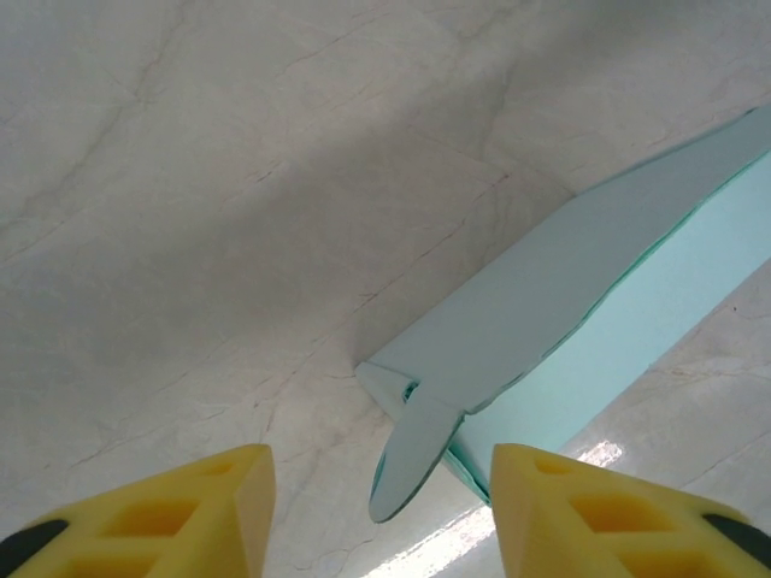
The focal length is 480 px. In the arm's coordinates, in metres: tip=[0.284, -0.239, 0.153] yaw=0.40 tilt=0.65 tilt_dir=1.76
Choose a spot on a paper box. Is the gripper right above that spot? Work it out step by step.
Paper box: pixel (584, 343)
Where the gripper would land: (336, 416)
Error right in the image: about 0.063 m
Error up in the image: about 0.026 m
Image right, in the arm's axes = (cos(yaw), sin(yaw)) = (cos(0.40), sin(0.40)) = (0.921, 0.389)
Image up, in the arm's axes = (-sin(yaw), cos(yaw)) = (-0.389, 0.921)
Move = error right * image right + error up * image up = 0.063 * (0.921, 0.389) + 0.026 * (-0.389, 0.921) = (0.048, 0.048) m
Goal = tip + move = (0.284, -0.239) + (0.048, 0.048) = (0.332, -0.191) m
Length of the move = sqrt(0.048^2 + 0.048^2) = 0.068 m
Lined up (within 0.02 m)? 0.068 >= 0.02, so no
